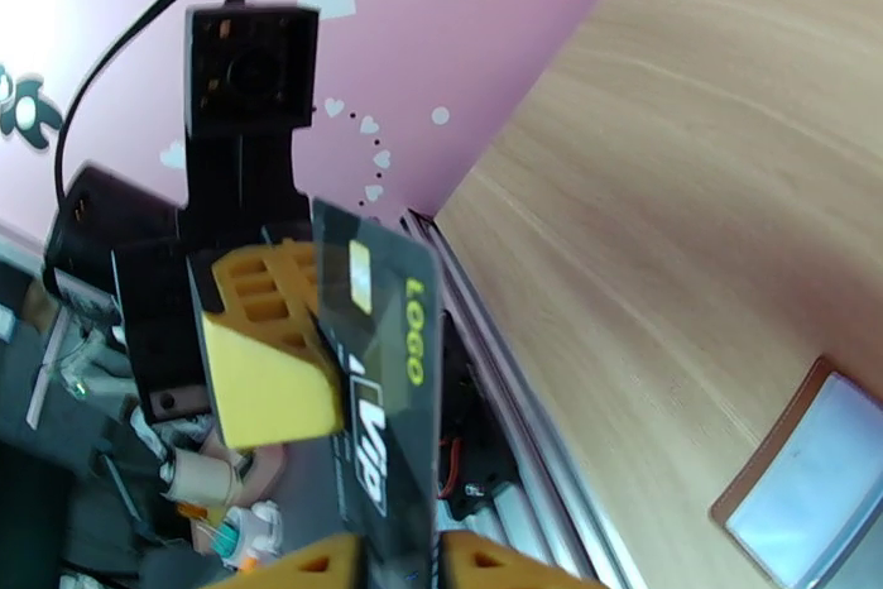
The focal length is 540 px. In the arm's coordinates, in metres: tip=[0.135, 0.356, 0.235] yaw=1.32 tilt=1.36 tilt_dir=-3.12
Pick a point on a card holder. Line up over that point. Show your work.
Card holder: at (800, 510)
Spot straight below the gripper: (411, 554)
Gap right in the image ≈ 0.036 m
Gap up in the image ≈ 0.018 m
Image right, in the arm's axes = (cos(yaw), sin(yaw)) = (cos(1.32), sin(1.32)) = (0.248, 0.969)
Image up, in the arm's axes = (-sin(yaw), cos(yaw)) = (-0.969, 0.248)
Move = gap right × image right + gap up × image up = 0.036 × (0.248, 0.969) + 0.018 × (-0.969, 0.248) = (-0.009, 0.039) m
Goal = tip + move = (0.135, 0.356) + (-0.009, 0.039) = (0.126, 0.395) m
Distance to move = √((-0.009)² + 0.039²) = 0.040 m
Lined up before the move (within 0.02 m)? 0.040 ≥ 0.02, so no
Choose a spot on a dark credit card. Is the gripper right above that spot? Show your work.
Dark credit card: at (379, 278)
Spot straight below the gripper: (411, 554)
Gap right in the image ≈ 0.027 m (measured in the arm's xy plane; from this camera angle, the point appears left of the landing spot)
Gap up in the image ≈ 0.033 m
Image right, in the arm's axes = (cos(yaw), sin(yaw)) = (cos(1.32), sin(1.32)) = (0.248, 0.969)
Image up, in the arm's axes = (-sin(yaw), cos(yaw)) = (-0.969, 0.248)
Move = gap right × image right + gap up × image up = 0.027 × (0.248, 0.969) + 0.033 × (-0.969, 0.248) = (-0.025, 0.034) m
Goal = tip + move = (0.135, 0.356) + (-0.025, 0.034) = (0.110, 0.390) m
Distance to move = √((-0.025)² + 0.034²) = 0.042 m
Lined up (within 0.02 m)? 0.042 ≥ 0.02, so no
